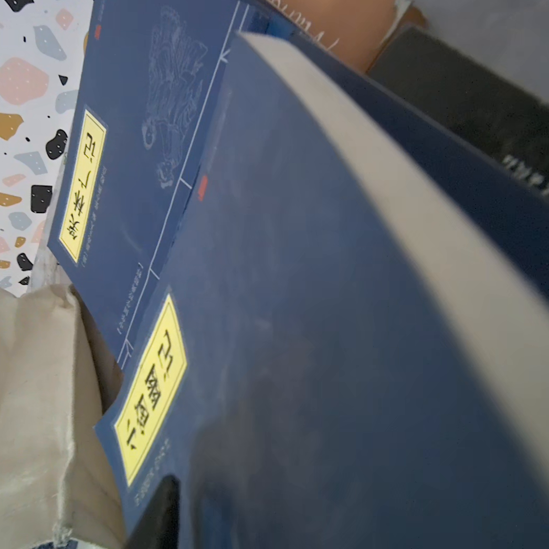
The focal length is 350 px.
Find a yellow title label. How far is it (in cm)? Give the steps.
Pixel: (93, 130)
Edges: (68, 251), (96, 119)
Apparent span = √((96 − 68)² + (251 − 119)²) = 135 px
True span ≈ 8.9 cm
Depth = focal length × true span / apparent span = 350 × 8.9 / 135 = 23.1 cm
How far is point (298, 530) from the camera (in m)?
0.078
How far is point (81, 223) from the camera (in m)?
0.244
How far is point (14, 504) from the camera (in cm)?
22.6
